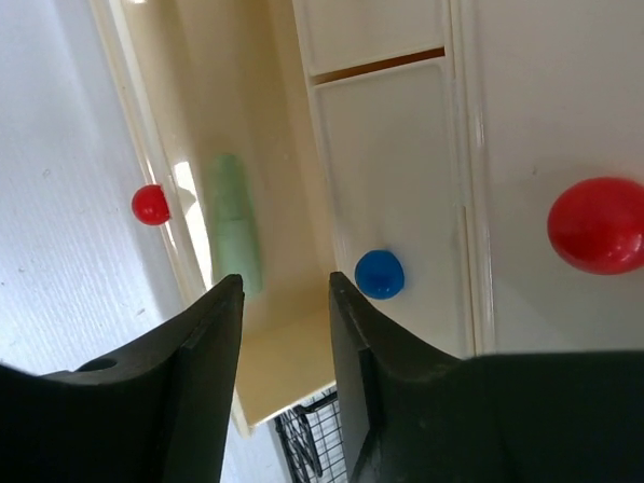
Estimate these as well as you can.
Prompt: Measure how far the red knob at [597, 218] is from the gripper's fingertips. Round it.
Response: about 10 cm

Prompt: The drawer at [381, 13] within 3.7 cm of the fingers' ends? (Y/N)
Response: N

Prompt: What direction, left or right, puts the gripper in line with the blue knob at [379, 273]?
Response: right

